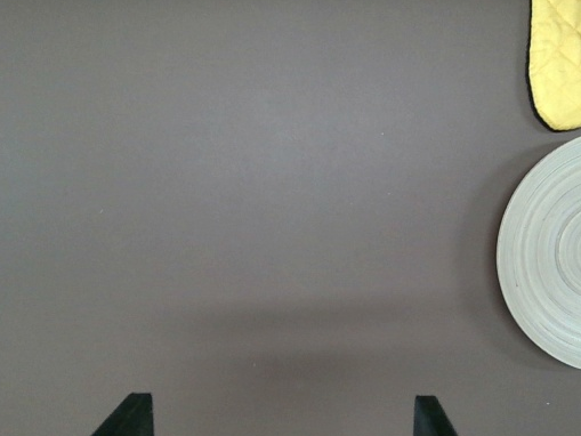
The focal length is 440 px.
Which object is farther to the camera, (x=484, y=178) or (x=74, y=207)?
(x=74, y=207)

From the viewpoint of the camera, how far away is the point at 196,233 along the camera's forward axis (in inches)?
22.63

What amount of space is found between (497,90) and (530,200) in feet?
0.47

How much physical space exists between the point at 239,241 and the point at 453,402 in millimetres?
350

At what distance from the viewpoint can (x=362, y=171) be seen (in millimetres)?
557

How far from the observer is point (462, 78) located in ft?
1.79

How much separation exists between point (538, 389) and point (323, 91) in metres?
0.47

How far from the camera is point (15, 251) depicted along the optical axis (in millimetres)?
593

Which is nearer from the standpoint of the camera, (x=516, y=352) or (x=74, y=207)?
(x=516, y=352)

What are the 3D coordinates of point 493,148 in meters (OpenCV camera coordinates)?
(0.256, -0.087, 0.546)

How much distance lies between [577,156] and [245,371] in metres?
0.49

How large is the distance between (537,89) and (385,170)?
0.21m

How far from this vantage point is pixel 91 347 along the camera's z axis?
1.933 ft

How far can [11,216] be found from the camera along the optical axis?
0.59m

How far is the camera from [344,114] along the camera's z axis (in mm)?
556

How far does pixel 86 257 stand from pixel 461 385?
517 millimetres

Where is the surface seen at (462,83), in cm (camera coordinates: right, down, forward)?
(21.5, -16.7, 54.6)

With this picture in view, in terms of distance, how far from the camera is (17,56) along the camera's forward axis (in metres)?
0.58

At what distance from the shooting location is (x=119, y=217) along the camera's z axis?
0.58 metres

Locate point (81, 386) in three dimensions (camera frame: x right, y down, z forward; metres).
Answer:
(-0.278, 0.225, 0.592)
